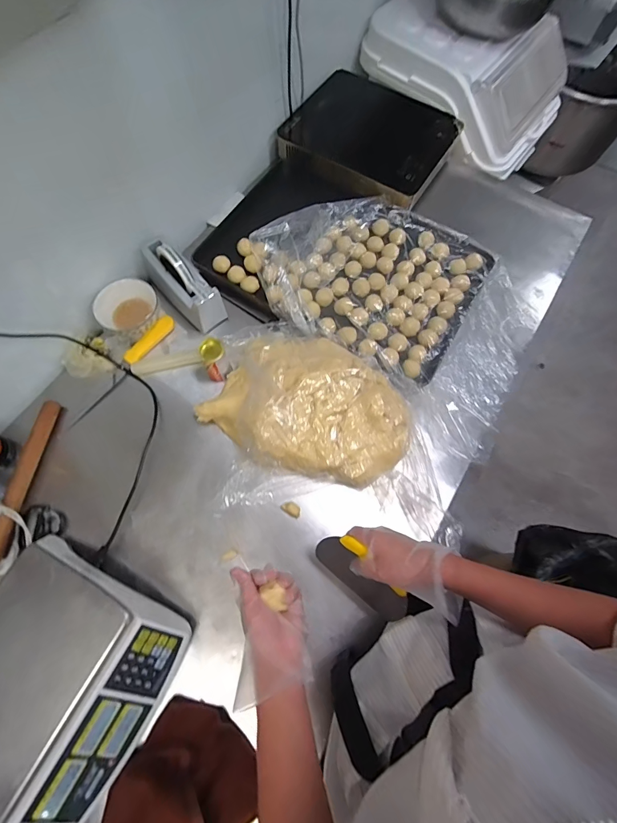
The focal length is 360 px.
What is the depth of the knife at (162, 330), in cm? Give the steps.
Opposite edges: (171, 317), (70, 427)
Real span across the view ≈ 31.5 cm
Span in pixels = √((171 − 70)² + (427 − 317)²) = 149 px
Distance = focal length × real span ÷ span in pixels = 360 × 31.5 ÷ 149 = 76.1 cm
